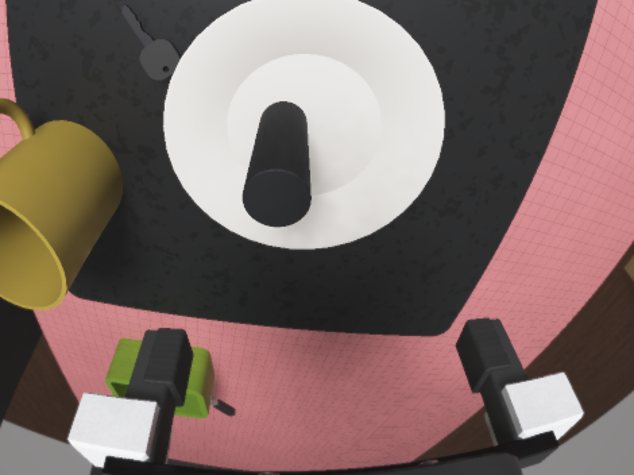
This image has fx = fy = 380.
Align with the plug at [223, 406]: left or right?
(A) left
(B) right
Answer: (A)
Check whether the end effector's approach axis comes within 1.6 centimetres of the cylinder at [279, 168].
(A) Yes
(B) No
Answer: (B)
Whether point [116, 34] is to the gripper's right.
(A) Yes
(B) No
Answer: (B)
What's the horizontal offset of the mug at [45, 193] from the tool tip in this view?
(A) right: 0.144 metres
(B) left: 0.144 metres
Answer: (B)
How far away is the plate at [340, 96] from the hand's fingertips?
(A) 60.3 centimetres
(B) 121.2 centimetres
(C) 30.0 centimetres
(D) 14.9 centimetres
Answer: (D)
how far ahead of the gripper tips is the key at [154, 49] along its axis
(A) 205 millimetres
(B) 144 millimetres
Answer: (B)
